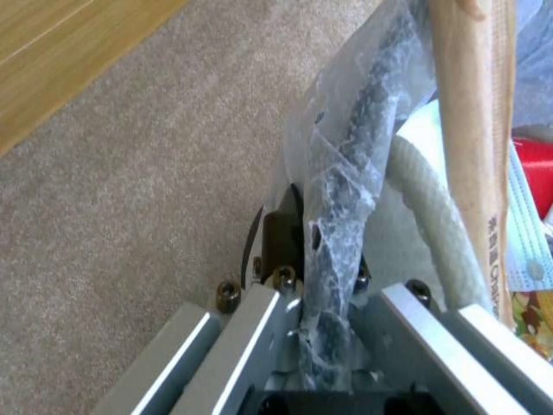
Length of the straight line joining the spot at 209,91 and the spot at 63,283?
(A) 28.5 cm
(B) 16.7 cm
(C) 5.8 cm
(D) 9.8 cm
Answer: A
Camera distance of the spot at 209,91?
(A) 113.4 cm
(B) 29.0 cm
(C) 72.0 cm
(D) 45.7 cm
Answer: D
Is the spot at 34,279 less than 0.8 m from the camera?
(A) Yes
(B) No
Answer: A
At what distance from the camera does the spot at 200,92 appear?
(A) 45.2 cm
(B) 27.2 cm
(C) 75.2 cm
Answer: A
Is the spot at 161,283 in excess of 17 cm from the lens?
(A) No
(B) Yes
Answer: B
